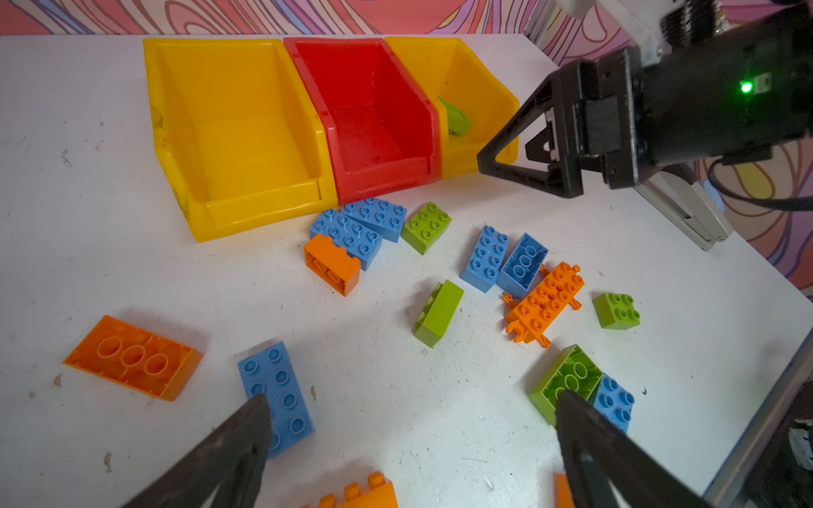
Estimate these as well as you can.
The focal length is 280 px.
Q: in gripper frame, up/down to the red container at (379, 115)? Reply in plain English.
A: Go 65 mm up.
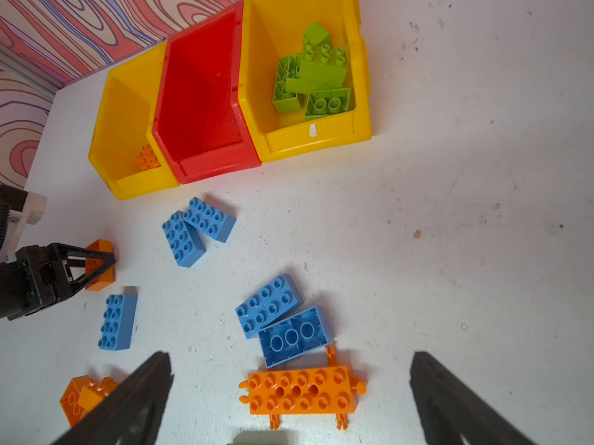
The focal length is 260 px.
Q: in gripper frame, up/down to the end yellow bin at (123, 129)? Reply in plain English.
A: Go 26 mm up.
